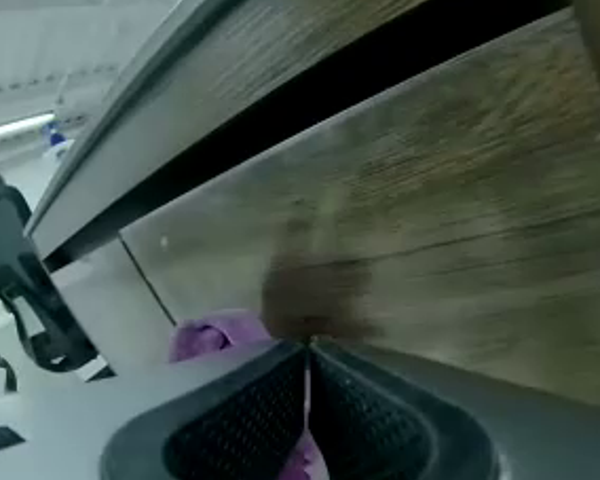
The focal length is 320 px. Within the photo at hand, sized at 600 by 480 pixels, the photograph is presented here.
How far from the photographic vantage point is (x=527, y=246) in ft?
0.401

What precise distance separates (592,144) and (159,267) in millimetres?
312

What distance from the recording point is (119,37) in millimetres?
3143

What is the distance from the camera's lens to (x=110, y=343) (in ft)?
1.648

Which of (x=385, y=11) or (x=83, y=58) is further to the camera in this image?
(x=83, y=58)

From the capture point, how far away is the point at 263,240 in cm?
19.8

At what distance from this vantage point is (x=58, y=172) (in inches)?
11.55

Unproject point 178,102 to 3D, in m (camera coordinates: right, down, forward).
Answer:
(-0.073, -0.079, 0.171)

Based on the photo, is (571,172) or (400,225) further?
(400,225)

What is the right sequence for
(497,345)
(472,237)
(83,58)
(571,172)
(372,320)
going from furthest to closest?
1. (83,58)
2. (372,320)
3. (497,345)
4. (472,237)
5. (571,172)

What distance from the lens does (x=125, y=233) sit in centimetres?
29.0

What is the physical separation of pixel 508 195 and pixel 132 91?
0.737 feet

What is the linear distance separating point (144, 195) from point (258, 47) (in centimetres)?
16.5

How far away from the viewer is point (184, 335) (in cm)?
18.5

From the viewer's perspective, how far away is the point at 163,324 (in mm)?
340

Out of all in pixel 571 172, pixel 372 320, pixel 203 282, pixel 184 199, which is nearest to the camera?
pixel 571 172

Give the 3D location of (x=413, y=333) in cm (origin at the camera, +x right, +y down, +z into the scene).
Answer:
(6.4, 5.4, 17.8)

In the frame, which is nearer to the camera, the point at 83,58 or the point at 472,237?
the point at 472,237

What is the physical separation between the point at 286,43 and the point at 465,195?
103mm

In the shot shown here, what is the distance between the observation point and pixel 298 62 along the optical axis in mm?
126

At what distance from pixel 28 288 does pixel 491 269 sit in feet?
4.722

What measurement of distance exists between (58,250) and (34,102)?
4283mm

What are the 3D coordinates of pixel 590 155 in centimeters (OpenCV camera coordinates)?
(11.0, -2.7, 9.2)
